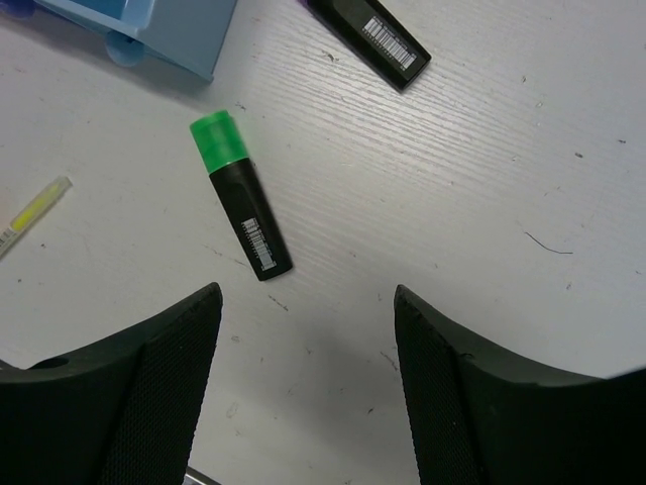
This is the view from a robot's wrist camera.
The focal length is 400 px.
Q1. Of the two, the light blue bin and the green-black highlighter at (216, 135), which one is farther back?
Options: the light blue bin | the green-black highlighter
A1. the green-black highlighter

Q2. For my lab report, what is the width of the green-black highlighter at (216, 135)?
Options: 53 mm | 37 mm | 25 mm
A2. 25 mm

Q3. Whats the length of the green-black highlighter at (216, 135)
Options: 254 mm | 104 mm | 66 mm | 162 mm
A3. 104 mm

